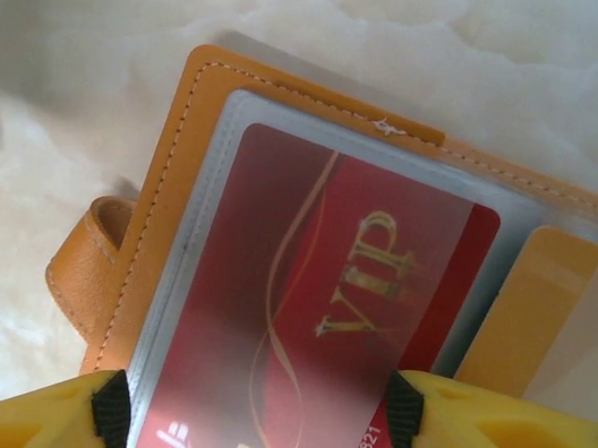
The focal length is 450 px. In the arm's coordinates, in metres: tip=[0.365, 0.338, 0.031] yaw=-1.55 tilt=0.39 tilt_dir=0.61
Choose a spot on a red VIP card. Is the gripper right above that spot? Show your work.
Red VIP card: at (324, 310)
Going straight down, the gripper lands at: (263, 381)
Offset right in the picture ≈ 0.013 m
Offset up in the picture ≈ 0.017 m
Picture right, in the arm's axes = (cos(yaw), sin(yaw)) = (cos(-1.55), sin(-1.55)) = (0.021, -1.000)
Picture up, in the arm's axes = (-sin(yaw), cos(yaw)) = (1.000, 0.021)
Move = offset right × picture right + offset up × picture up = 0.013 × (0.021, -1.000) + 0.017 × (1.000, 0.021) = (0.017, -0.013) m
New position = tip + move = (0.365, 0.338) + (0.017, -0.013) = (0.382, 0.325) m
Distance to move = √(0.017² + (-0.013)²) = 0.021 m
Lined up (within 0.02 m)? 0.021 ≥ 0.02, so no
